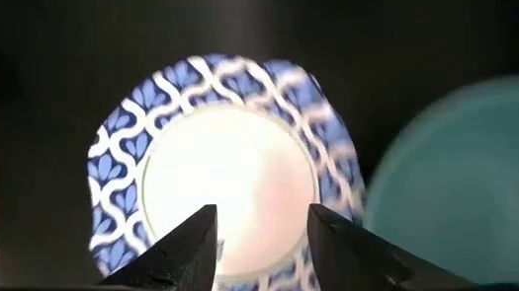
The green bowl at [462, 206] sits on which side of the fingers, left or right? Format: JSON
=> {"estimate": "right"}
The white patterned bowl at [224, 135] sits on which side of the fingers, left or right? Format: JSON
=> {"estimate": "left"}
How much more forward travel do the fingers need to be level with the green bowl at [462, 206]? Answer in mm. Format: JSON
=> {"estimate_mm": 94}
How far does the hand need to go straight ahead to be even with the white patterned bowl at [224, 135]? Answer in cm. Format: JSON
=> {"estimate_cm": 14.0}
